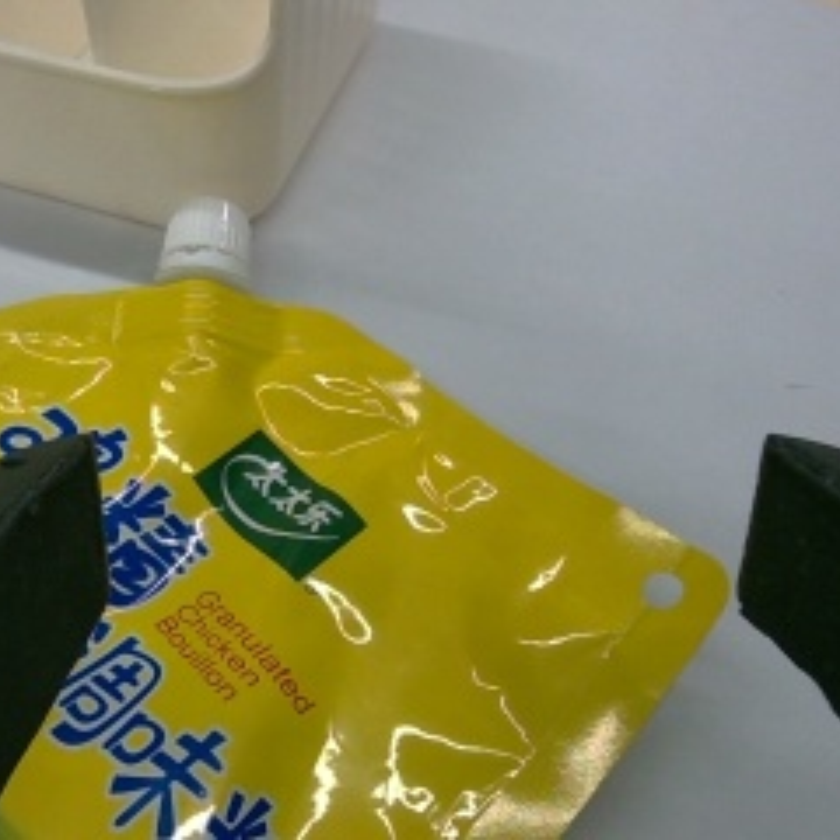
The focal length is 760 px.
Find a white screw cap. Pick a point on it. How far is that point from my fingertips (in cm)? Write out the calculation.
Where the fingertips would meet: at (419, 463), depth ≈ 11.2 cm
White screw cap: at (208, 236), depth ≈ 17.0 cm
Ahead = object depth - fingertip depth = 17.0 - 11.2 = 5.8 cm
Right of the fingertips ≈ -4.2 cm
Down from the fingertips ≈ -4.7 cm
Total distance = √(ahead² + right² + down²) = √(5.8² + (-4.2)² + (-4.7)²) = 8.6 cm
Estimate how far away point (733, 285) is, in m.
0.20
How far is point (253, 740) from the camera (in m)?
0.12
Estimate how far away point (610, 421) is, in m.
0.18
